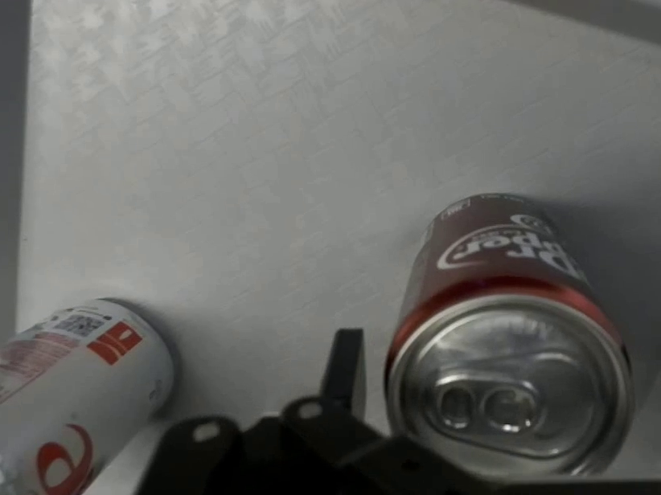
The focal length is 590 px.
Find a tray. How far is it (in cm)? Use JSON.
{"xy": [254, 202], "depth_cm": 22.7}
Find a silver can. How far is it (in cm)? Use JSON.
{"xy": [46, 402], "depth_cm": 18.4}
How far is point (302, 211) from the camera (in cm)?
22.7
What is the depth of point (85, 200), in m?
0.23
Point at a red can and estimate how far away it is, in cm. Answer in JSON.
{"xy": [507, 334], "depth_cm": 12.7}
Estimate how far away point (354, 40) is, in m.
0.20
